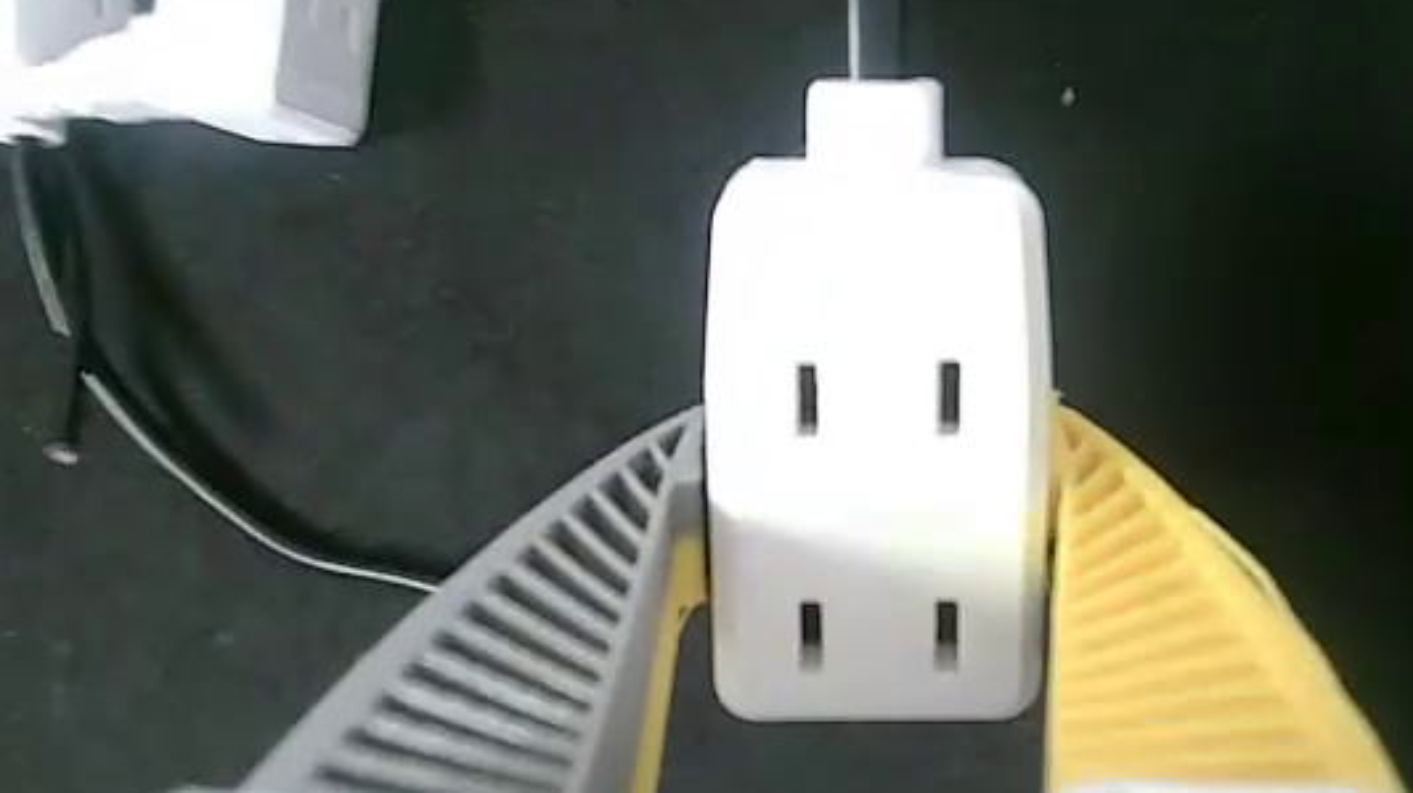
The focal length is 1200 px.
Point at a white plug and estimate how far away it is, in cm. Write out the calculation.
Position in the image: (881, 372)
Endpoints: (878, 83), (878, 717)
Apparent size = 717 − 83 = 634 px
Actual size ≈ 5.9 cm
Distance from the camera = focal length × actual size / apparent size = 1200 × 5.9 / 634 = 11.2 cm
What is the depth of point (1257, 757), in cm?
8.0
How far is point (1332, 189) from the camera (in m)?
0.160
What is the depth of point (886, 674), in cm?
11.2
